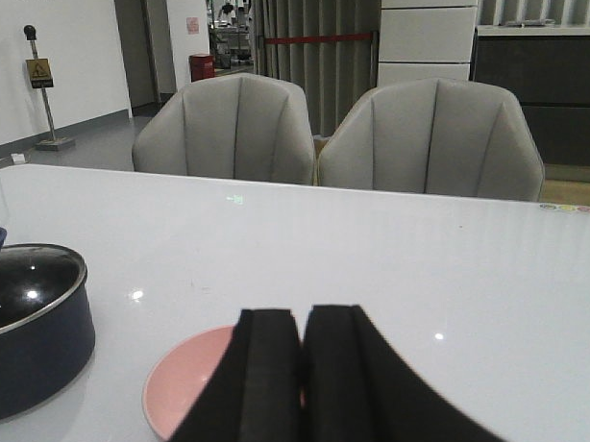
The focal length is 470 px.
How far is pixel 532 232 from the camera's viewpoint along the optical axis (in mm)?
718

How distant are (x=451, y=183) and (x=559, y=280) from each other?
1.771ft

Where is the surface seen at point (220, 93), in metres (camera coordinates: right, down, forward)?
(-0.198, -0.338, 1.251)

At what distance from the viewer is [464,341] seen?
0.490 m

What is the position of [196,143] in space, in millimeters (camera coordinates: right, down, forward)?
(-263, -207, 1258)

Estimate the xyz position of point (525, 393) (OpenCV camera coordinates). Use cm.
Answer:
(20.2, 15.1, 42.4)

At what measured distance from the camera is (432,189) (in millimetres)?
1140

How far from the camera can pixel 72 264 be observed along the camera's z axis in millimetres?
476

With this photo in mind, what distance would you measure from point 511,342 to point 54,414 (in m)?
0.435

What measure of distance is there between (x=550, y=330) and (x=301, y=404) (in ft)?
1.656

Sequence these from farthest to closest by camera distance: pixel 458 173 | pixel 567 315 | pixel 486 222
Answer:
pixel 458 173
pixel 486 222
pixel 567 315

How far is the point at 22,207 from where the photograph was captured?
0.869m

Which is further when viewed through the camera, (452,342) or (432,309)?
(432,309)

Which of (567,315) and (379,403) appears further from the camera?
(567,315)

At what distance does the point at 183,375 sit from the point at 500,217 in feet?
1.907

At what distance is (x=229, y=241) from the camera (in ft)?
2.346

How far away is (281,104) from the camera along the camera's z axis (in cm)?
118.8

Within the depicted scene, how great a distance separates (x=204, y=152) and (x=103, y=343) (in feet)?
2.714

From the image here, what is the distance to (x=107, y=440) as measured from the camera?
38.5 cm

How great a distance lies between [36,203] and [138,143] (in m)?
0.366

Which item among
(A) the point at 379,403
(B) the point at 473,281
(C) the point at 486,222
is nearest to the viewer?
(A) the point at 379,403

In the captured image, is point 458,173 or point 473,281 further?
point 458,173

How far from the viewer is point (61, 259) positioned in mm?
491
